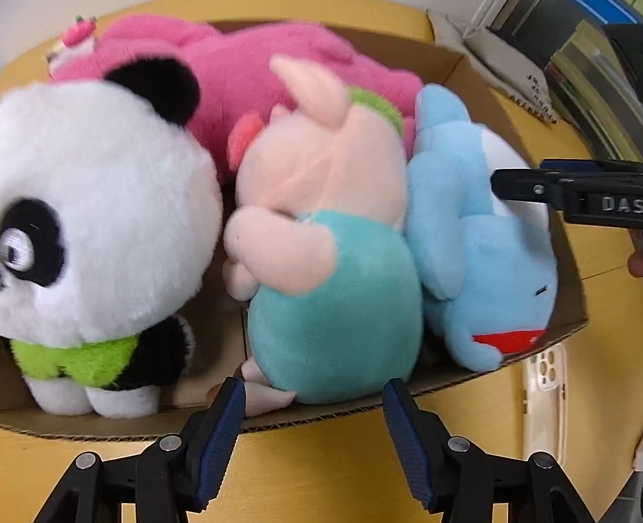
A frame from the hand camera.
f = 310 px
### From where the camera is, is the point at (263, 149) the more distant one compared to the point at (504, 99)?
Nope.

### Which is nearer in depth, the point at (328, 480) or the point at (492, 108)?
The point at (328, 480).

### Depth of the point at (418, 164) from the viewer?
Roughly 16.5 cm.

